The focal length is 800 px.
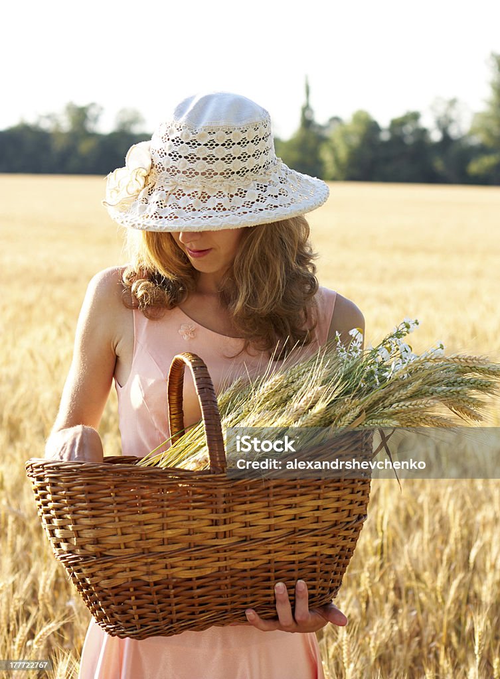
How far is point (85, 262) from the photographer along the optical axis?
11.0 metres

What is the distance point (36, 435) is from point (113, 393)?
641mm

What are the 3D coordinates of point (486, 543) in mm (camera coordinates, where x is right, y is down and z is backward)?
(817, 705, -2766)

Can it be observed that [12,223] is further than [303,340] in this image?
Yes

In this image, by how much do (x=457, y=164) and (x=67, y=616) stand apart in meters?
56.3

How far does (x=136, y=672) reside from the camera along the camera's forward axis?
5.16ft

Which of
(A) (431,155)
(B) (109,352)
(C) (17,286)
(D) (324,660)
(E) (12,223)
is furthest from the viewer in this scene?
(A) (431,155)

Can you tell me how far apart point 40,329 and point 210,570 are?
4266 millimetres

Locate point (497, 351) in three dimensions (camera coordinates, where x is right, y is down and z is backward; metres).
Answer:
(0.47, 0.02, -1.51)

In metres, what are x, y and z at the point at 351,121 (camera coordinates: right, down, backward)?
(7.47, -16.03, -58.84)

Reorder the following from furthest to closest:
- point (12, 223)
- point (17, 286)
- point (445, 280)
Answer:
point (12, 223), point (445, 280), point (17, 286)

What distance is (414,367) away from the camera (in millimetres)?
1335

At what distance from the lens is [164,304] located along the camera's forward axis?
1736 mm

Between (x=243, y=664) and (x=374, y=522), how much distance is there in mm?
1430

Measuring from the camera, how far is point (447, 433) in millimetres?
1341

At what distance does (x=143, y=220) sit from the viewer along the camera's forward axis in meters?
1.62

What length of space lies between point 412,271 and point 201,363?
33.0 ft

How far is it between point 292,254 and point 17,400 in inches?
93.3

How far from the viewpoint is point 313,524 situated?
4.24 ft

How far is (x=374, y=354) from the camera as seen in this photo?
1.42m

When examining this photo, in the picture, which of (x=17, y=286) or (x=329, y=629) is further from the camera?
(x=17, y=286)

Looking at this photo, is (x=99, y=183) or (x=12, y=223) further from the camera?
(x=99, y=183)

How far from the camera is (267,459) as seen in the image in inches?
48.3
